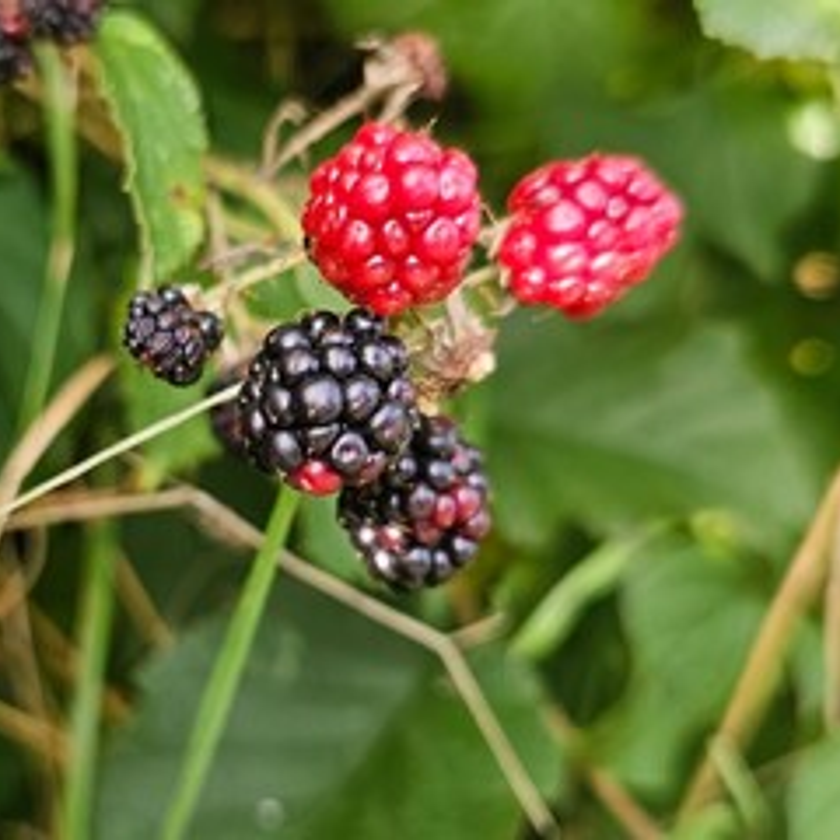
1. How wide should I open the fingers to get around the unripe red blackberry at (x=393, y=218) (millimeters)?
Approximately 15 millimeters.
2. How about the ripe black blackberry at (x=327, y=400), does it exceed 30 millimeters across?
nope
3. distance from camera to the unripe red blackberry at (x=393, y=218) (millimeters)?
It's about 288 millimeters away.
